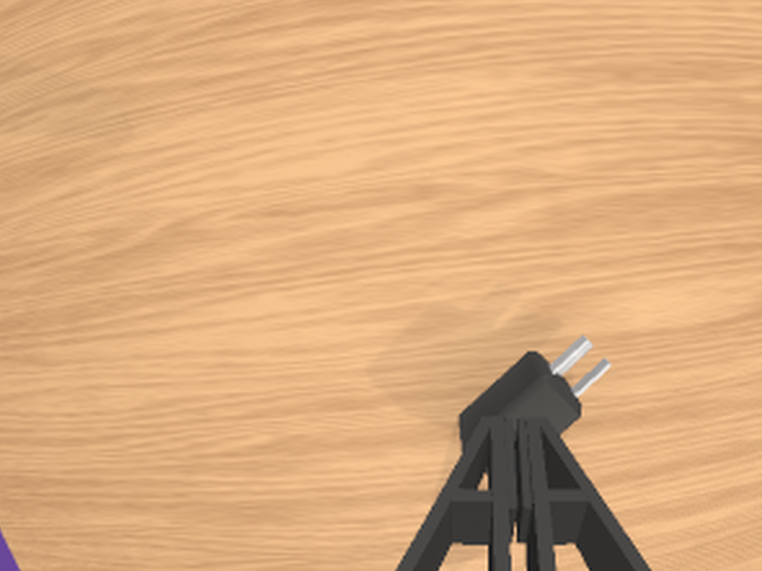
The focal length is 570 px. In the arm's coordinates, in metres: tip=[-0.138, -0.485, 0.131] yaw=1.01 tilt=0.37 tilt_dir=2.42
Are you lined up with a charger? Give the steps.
Charger: at (533, 391)
Spot straight below the gripper: (475, 314)
Gap right in the image: about 0.017 m
Gap up in the image: about -0.020 m
Image right, in the arm's axes = (cos(yaw), sin(yaw)) = (cos(1.01), sin(1.01)) = (0.532, 0.847)
Image up, in the arm's axes = (-sin(yaw), cos(yaw)) = (-0.847, 0.532)
Move = gap right * image right + gap up * image up = 0.017 * (0.532, 0.847) + (-0.020) * (-0.847, 0.532) = (0.026, 0.004) m
Goal = tip + move = (-0.138, -0.485) + (0.026, 0.004) = (-0.112, -0.481) m
Distance to move = sqrt(0.026^2 + 0.004^2) = 0.026 m
Lined up (within 0.02 m)? 0.026 >= 0.02, so no
